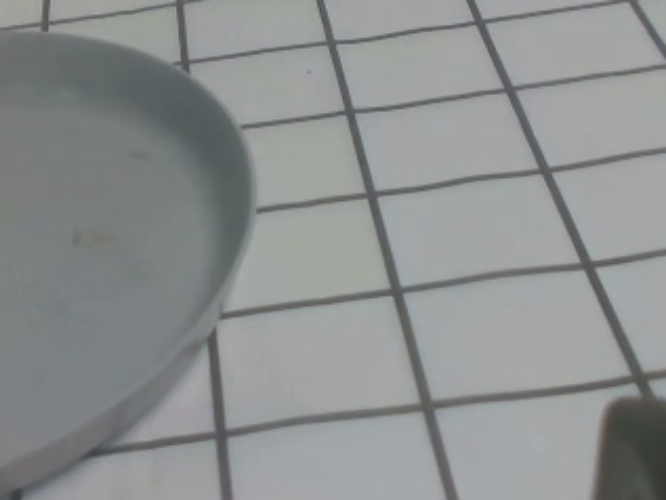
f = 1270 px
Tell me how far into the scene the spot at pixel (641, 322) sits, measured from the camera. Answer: around 32.1 cm
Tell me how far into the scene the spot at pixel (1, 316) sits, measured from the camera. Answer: around 33.5 cm
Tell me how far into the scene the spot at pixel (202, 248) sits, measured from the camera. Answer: around 35.1 cm
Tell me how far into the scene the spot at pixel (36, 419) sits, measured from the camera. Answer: around 30.5 cm
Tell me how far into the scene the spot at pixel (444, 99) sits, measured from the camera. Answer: around 40.2 cm
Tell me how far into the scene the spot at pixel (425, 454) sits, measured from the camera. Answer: around 29.2 cm
